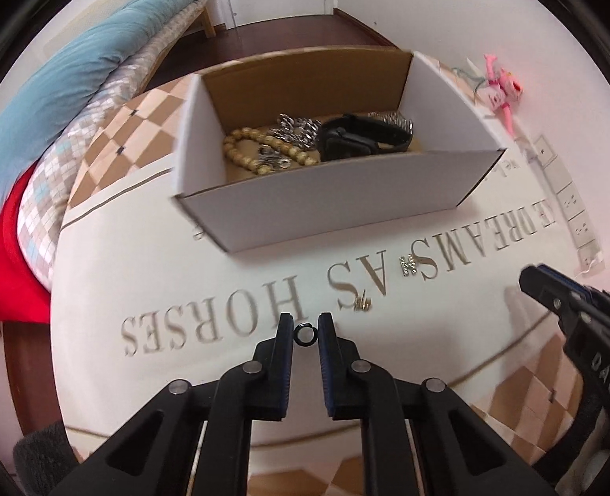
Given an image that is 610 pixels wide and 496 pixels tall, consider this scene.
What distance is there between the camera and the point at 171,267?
0.512ft

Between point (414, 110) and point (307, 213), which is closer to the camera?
point (307, 213)

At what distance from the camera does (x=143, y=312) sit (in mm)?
144

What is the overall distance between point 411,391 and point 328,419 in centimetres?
8.1

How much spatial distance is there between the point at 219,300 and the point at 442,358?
15.1 cm

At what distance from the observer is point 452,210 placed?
0.163 m

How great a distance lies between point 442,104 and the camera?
0.449 feet

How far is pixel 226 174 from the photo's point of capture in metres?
0.177

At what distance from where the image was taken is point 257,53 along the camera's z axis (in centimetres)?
108.5

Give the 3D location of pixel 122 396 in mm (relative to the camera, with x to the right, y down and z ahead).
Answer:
(-141, 112, 120)

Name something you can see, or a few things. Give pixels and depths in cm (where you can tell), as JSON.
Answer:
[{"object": "black watch", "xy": [361, 140], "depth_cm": 14.5}, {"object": "wooden bead bracelet", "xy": [246, 155]}, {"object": "open white cardboard box", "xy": [334, 197], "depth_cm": 11.9}, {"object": "silver earring", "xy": [407, 265], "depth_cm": 14.9}, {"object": "small black ring", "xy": [305, 334]}]

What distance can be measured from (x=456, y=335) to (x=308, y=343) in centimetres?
9.9

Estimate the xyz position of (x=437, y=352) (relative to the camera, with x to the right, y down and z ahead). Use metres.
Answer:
(0.085, 0.066, 0.128)

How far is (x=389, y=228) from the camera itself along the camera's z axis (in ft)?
0.522

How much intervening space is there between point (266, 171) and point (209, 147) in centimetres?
4.6

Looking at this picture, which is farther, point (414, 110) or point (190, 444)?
point (414, 110)

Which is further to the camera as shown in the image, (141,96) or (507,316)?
(141,96)

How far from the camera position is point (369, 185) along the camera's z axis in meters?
0.114
